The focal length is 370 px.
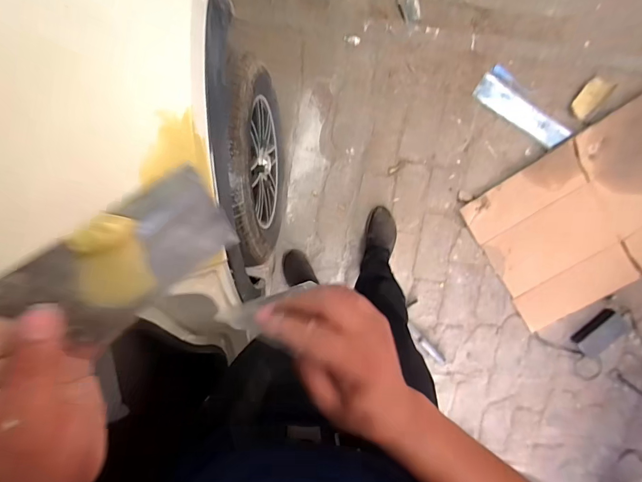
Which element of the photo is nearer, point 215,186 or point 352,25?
point 215,186

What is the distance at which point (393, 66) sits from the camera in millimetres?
1197

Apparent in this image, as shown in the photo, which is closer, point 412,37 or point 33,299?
point 33,299

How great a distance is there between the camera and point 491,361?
136.2cm

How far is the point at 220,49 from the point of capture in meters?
0.631

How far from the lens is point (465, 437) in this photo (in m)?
0.341

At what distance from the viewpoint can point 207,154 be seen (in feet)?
1.867

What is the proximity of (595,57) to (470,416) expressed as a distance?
1344mm

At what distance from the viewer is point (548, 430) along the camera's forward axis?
1351mm

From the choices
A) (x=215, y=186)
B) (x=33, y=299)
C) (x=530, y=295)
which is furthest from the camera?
(x=530, y=295)

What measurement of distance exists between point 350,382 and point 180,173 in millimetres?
193

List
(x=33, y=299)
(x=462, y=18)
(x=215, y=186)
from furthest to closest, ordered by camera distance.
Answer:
(x=462, y=18) > (x=215, y=186) > (x=33, y=299)

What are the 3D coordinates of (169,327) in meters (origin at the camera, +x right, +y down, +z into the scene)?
(-0.290, 0.168, 0.736)

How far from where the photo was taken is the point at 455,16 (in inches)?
45.27

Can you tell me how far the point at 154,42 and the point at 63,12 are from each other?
11.0 cm

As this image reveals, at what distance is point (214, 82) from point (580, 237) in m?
1.243

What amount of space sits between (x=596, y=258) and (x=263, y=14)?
135.5 cm

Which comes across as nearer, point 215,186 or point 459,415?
point 215,186

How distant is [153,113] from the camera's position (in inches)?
18.67

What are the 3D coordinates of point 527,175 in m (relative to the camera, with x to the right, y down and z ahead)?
(0.720, -0.227, 1.242)

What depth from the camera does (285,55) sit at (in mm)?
1209

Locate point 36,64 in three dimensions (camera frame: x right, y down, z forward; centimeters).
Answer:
(-26.5, -16.5, 36.6)

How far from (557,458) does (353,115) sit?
1.480 m
